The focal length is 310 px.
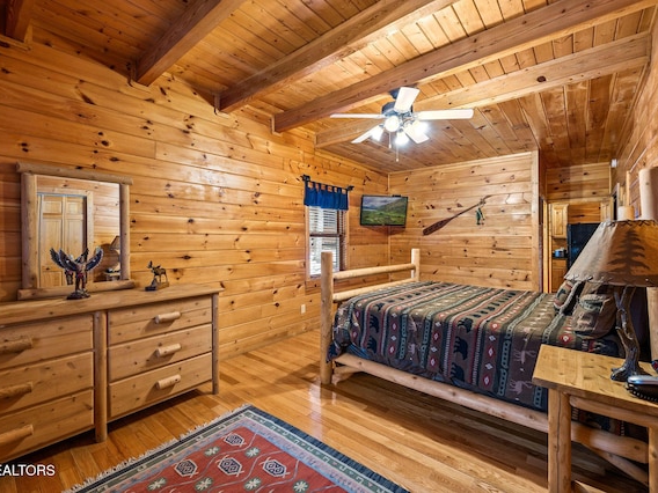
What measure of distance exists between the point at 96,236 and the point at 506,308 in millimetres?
3262

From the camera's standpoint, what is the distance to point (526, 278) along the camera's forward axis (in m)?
4.68

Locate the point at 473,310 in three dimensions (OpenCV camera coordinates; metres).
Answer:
(1.08, 0.48, 2.33)

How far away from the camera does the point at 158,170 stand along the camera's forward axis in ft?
8.88

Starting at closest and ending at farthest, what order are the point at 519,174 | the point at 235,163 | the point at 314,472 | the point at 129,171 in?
the point at 314,472 < the point at 129,171 < the point at 235,163 < the point at 519,174

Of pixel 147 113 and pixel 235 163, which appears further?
pixel 235 163

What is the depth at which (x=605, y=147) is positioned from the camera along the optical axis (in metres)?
4.42

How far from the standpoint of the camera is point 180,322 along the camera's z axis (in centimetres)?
228

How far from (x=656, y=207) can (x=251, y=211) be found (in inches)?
124

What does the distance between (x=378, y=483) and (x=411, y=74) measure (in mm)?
2797

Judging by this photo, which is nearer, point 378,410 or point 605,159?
point 378,410

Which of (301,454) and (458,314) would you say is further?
(458,314)

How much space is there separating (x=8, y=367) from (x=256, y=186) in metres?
2.52

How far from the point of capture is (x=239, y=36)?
7.18ft

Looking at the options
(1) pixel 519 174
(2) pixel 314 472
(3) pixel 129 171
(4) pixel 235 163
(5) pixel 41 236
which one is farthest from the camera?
(1) pixel 519 174

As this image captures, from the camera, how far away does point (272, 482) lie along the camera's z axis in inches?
63.4

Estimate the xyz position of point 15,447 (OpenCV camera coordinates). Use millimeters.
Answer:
(-1687, 1081, 1597)

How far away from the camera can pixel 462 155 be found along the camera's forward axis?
16.0ft

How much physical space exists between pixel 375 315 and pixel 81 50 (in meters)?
3.04

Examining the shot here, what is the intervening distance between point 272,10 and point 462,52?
1361 mm

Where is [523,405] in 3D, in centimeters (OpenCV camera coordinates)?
(115, 95, 185)

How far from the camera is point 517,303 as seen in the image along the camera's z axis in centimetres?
261

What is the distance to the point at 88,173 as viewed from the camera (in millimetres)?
2285
